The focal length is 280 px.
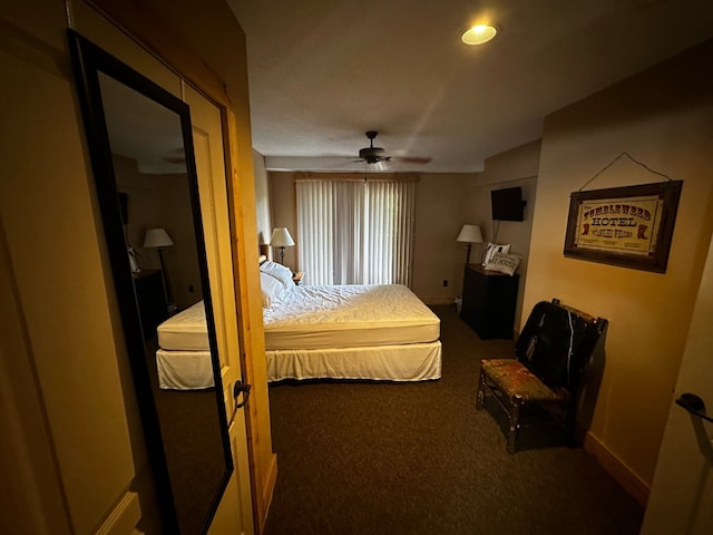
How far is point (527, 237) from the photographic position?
3.49 meters

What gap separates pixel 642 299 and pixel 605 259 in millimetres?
324

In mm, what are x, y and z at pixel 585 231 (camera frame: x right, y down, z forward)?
(1632, -258, 2008)

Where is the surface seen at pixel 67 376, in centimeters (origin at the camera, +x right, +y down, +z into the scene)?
(-48, 18, 47)

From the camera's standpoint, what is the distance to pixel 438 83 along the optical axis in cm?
180

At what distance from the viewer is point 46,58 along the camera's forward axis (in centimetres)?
43

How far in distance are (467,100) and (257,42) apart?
148cm

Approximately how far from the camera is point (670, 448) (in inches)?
44.6

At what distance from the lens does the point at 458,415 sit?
2.40 m

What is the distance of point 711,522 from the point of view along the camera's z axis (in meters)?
0.99

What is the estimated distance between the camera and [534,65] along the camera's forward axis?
1582 mm

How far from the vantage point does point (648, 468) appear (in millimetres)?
1664

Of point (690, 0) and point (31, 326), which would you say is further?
point (690, 0)

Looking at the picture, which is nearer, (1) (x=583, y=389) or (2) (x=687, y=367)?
(2) (x=687, y=367)

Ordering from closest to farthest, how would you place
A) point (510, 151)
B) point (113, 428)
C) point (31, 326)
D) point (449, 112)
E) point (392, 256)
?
point (31, 326)
point (113, 428)
point (449, 112)
point (510, 151)
point (392, 256)

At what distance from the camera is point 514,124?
2607 mm

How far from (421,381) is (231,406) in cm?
215

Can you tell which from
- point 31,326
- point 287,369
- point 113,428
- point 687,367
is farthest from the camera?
point 287,369

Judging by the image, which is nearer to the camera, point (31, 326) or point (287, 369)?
point (31, 326)

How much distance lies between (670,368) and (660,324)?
23 centimetres

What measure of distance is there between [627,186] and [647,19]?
0.87 meters

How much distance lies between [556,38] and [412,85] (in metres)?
0.78

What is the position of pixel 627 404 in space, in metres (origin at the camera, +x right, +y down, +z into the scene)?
(1.72, 0.86, 1.78)
